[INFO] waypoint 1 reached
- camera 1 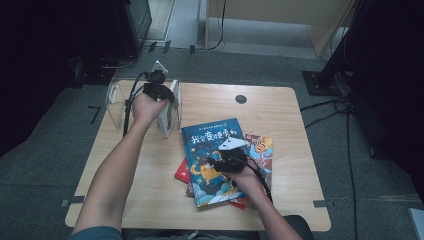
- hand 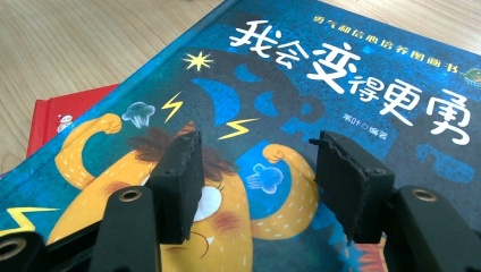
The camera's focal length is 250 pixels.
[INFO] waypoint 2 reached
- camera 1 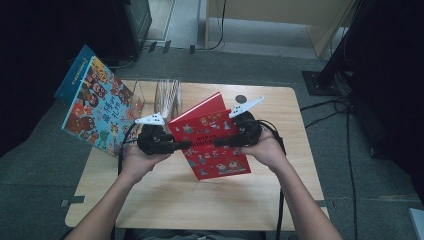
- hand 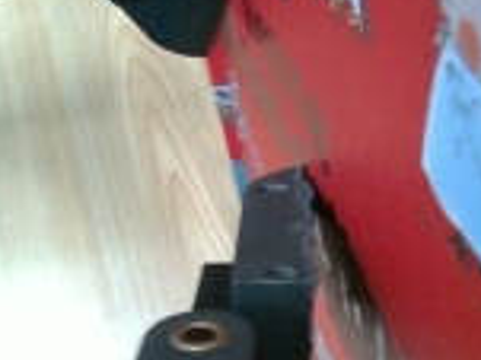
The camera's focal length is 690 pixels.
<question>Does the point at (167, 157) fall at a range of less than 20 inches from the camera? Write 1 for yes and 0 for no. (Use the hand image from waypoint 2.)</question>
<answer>1</answer>
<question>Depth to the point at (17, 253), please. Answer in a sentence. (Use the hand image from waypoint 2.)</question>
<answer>The camera depth at the point at (17, 253) is 14.4 inches.</answer>
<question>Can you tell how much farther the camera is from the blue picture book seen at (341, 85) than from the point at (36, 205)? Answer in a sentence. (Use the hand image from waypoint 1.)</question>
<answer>The additional distance from the camera to the blue picture book seen at (341, 85), beyond the point at (36, 205), is 1.3 inches.</answer>
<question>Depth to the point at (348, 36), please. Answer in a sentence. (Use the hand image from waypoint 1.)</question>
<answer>The estimated depth of the point at (348, 36) from the camera is 6.2 inches.</answer>
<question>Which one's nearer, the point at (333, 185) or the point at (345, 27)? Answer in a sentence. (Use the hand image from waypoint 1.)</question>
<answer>Out of the point at (333, 185) and the point at (345, 27), closest to the camera is the point at (333, 185).</answer>
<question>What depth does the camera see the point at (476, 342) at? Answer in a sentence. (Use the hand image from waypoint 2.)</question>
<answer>In camera coordinates, the point at (476, 342) has a depth of 2.6 inches.</answer>
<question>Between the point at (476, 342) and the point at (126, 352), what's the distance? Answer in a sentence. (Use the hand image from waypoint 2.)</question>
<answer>The direct distance between the point at (476, 342) and the point at (126, 352) works out to 10.4 inches.</answer>
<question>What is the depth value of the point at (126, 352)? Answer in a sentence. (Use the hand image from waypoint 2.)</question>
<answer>The point at (126, 352) lies at roughly 12.3 inches from the camera.</answer>
